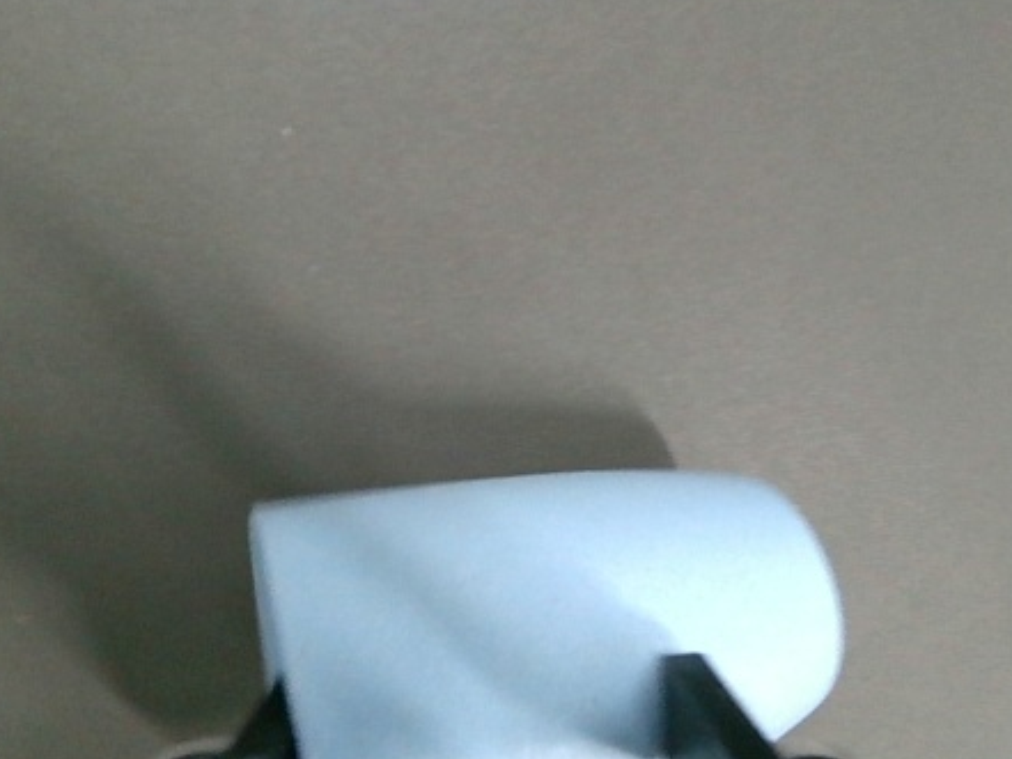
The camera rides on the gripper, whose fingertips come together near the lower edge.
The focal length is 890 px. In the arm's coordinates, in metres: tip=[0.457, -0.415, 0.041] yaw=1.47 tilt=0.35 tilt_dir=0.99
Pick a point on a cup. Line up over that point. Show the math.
Cup: pixel (533, 654)
Spot straight below the gripper: (508, 724)
Offset right in the picture ~ -0.001 m
Offset up in the picture ~ 0.028 m
Picture right, in the arm's axes = (cos(yaw), sin(yaw)) = (cos(1.47), sin(1.47)) = (0.101, 0.995)
Picture up, in the arm's axes = (-sin(yaw), cos(yaw)) = (-0.995, 0.101)
Move = offset right * picture right + offset up * picture up = -0.001 * (0.101, 0.995) + 0.028 * (-0.995, 0.101) = (-0.028, 0.002) m
New position = tip + move = (0.457, -0.415) + (-0.028, 0.002) = (0.429, -0.413) m
Distance to move = sqrt((-0.028)**2 + 0.002**2) = 0.028 m
Lined up already (within 0.02 m)? 0.028 >= 0.02, so no
